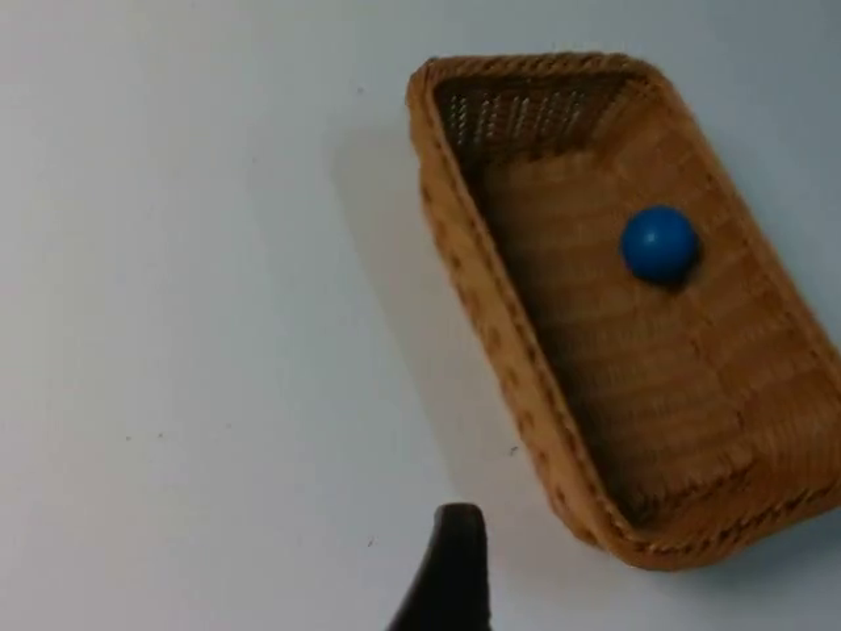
Does the ball @ (659, 243) measure wider than 80 millimeters across? (Y/N)
Answer:
N
Which one is less deep in the scene, the ball @ (659, 243) or the basket @ (527, 381)?
Answer:
basket
Estimate, in the real 3D scene, the distance from the ball @ (659, 243) to the basket @ (527, 381). Measure in mm. Roughly is fine. Digits only.
Answer:
148
